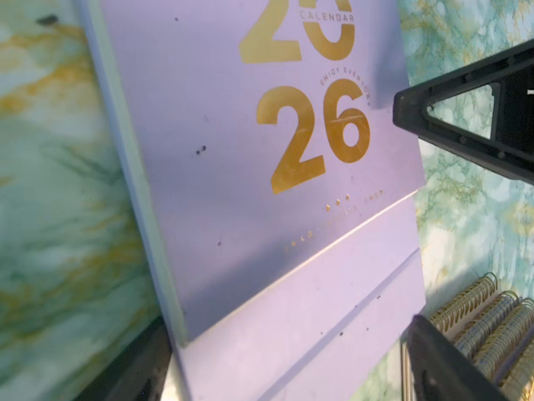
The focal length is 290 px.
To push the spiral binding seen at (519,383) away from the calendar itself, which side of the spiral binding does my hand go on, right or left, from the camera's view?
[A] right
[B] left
B
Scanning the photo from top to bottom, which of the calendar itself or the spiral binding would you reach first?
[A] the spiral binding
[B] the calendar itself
B
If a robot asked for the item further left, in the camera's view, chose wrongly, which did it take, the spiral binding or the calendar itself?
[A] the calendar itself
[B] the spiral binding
B
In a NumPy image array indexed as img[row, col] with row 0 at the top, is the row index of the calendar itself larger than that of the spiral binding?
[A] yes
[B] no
B
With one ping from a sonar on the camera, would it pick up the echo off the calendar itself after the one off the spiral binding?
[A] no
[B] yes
A
